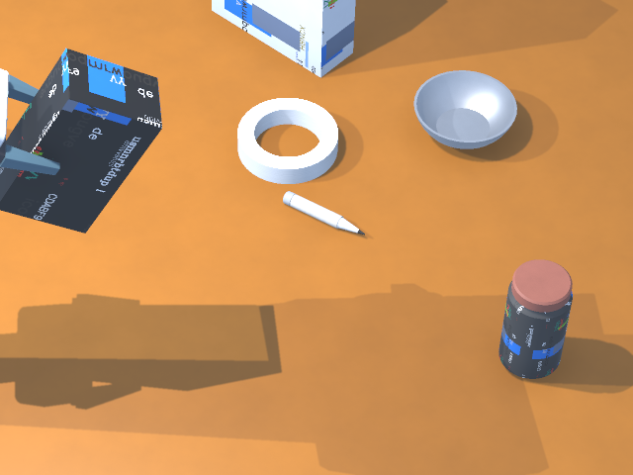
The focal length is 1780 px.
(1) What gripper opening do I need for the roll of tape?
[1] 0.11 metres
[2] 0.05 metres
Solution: 1
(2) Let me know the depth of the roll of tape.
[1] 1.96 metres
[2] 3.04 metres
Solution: 1
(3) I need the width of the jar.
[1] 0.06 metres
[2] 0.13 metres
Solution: 1
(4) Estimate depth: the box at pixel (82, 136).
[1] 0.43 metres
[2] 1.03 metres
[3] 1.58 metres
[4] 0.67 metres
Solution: 3
